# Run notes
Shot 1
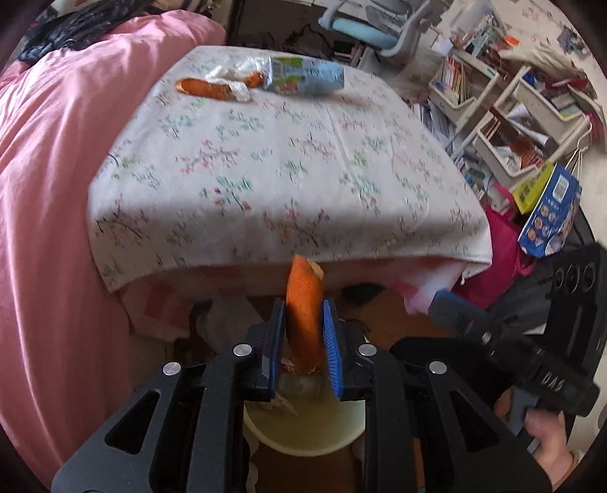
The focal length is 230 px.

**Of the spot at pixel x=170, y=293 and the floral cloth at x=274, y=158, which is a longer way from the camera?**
spot at pixel x=170, y=293

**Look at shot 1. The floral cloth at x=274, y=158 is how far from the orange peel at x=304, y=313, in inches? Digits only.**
6.1

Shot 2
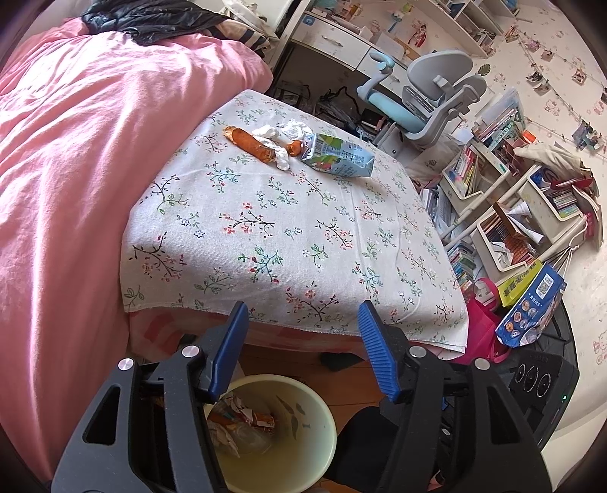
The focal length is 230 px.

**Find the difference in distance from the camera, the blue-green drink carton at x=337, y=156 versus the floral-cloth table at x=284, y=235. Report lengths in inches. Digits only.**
4.2

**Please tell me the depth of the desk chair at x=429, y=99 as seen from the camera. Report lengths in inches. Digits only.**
29.4

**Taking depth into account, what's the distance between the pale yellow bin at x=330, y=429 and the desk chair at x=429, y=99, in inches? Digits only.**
45.3

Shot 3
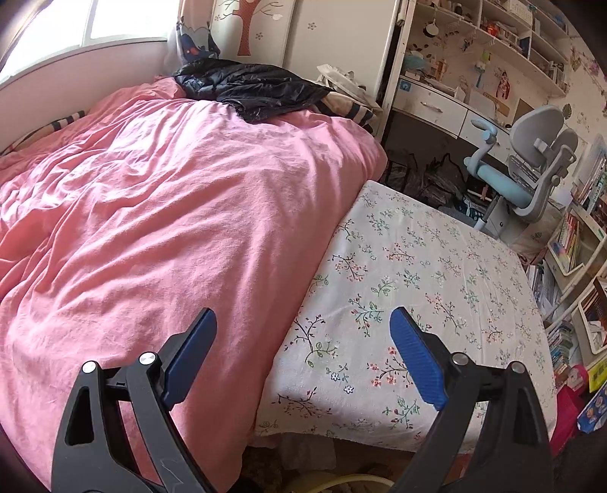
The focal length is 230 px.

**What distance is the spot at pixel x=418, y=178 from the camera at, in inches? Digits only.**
55.4

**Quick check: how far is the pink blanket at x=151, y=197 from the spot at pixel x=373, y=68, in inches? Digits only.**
48.6

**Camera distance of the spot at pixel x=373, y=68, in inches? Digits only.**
36.0

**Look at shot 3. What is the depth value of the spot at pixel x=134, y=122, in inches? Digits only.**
20.3

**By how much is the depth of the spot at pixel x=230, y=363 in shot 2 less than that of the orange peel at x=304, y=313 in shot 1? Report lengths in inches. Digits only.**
1.1

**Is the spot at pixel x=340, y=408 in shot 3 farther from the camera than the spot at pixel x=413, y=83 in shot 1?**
no

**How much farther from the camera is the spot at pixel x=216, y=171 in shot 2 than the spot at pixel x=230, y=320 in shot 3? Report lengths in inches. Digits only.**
2.7

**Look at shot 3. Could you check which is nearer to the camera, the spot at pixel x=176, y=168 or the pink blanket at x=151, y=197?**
pink blanket at x=151, y=197

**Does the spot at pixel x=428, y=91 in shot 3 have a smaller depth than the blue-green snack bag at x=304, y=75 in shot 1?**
no

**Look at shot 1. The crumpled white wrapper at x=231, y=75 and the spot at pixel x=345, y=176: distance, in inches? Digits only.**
9.5

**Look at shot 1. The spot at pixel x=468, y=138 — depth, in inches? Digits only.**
26.8

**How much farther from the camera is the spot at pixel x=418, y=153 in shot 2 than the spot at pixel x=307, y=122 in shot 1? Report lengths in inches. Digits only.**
30.7

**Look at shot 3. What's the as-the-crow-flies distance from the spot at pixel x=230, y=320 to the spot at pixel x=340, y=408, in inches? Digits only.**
5.0

